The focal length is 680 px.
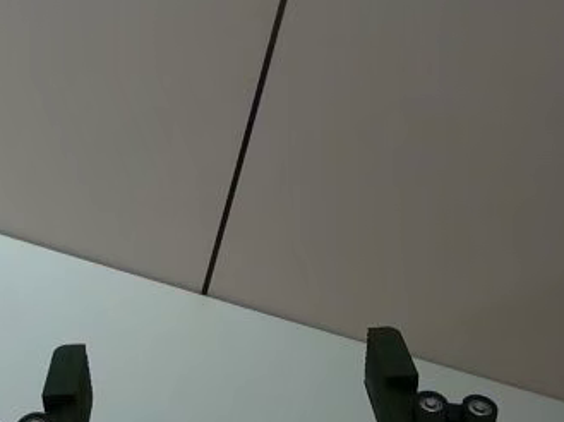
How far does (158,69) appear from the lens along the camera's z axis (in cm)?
50.3

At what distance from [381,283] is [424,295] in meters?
0.036

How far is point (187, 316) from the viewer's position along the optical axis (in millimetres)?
562

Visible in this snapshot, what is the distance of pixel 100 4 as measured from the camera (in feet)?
1.579

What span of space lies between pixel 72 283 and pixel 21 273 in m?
0.043

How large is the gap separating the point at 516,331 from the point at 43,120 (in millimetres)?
427

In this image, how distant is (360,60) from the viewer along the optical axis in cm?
48.8

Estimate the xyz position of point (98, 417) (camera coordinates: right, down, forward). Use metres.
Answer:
(-0.123, 0.137, 0.450)

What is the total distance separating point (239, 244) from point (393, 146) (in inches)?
6.01

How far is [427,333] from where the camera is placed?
1.950ft

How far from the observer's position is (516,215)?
21.07 inches

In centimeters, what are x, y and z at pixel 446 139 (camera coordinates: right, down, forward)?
(12.1, -5.3, 51.1)

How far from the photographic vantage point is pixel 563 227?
1.761ft

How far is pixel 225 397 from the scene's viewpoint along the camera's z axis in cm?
50.2

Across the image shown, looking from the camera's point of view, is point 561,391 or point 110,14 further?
point 561,391

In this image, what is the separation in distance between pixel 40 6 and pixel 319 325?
35.0 centimetres

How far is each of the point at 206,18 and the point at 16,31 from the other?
151mm

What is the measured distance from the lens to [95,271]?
0.572 metres

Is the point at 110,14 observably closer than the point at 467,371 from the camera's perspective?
Yes

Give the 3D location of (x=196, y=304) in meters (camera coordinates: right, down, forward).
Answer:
(-0.074, 0.079, 0.577)
